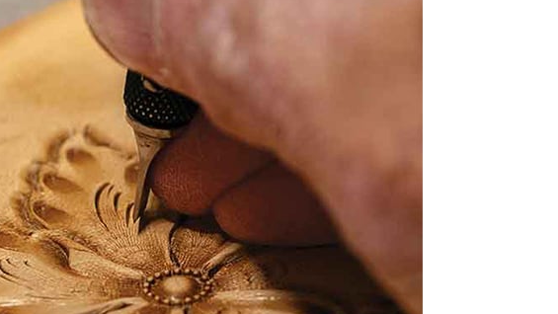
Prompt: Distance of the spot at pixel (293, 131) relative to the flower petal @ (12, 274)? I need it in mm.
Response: 57 millimetres.

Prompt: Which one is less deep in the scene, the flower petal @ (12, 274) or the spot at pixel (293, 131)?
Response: The spot at pixel (293, 131).

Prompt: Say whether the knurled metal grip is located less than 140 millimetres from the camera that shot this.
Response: No.

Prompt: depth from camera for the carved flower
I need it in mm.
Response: 274 millimetres.

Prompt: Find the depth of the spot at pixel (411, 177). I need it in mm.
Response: 231 millimetres.

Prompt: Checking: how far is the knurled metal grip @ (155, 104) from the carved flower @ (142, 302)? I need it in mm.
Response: 27 millimetres.

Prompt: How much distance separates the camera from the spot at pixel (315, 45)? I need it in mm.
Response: 234 millimetres.

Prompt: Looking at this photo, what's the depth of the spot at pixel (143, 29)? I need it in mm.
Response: 252 millimetres.

